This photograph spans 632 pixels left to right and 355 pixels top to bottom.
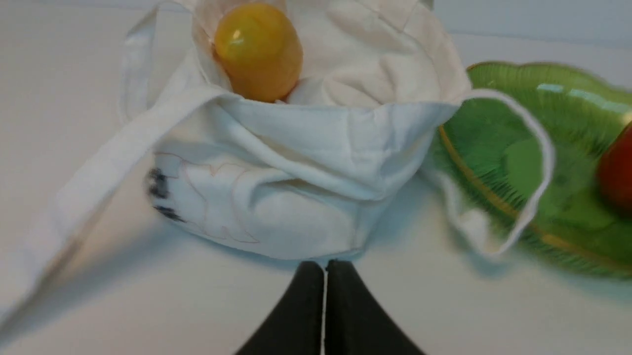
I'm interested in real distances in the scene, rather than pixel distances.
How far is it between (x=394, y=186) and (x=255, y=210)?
7.8cm

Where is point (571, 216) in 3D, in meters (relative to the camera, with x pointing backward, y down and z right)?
(-0.355, 0.027, 0.200)

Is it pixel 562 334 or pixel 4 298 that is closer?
pixel 4 298

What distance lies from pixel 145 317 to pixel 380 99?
248mm

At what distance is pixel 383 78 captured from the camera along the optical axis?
0.378 metres

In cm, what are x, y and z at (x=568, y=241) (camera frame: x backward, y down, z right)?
(-33.3, 4.4, 18.5)

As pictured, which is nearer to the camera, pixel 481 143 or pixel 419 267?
pixel 419 267

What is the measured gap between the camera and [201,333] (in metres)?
0.236

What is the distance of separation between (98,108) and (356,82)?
217mm

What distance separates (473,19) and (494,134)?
0.238 metres

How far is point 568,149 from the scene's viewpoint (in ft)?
1.367

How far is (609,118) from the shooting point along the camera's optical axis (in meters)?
0.427

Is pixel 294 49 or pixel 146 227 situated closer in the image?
pixel 146 227

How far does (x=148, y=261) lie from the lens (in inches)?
10.37

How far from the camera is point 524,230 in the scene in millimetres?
296

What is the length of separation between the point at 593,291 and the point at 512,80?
0.209 meters

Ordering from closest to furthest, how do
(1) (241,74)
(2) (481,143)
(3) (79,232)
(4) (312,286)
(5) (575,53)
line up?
(4) (312,286) → (3) (79,232) → (1) (241,74) → (2) (481,143) → (5) (575,53)

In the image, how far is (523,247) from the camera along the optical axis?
328mm

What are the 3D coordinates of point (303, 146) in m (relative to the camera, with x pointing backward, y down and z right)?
(-0.235, -0.019, -0.008)

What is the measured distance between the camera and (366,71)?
15.50 inches

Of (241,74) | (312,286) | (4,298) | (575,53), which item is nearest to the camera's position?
(312,286)

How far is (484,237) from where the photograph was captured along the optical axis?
0.287 m

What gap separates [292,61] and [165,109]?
15.4 cm
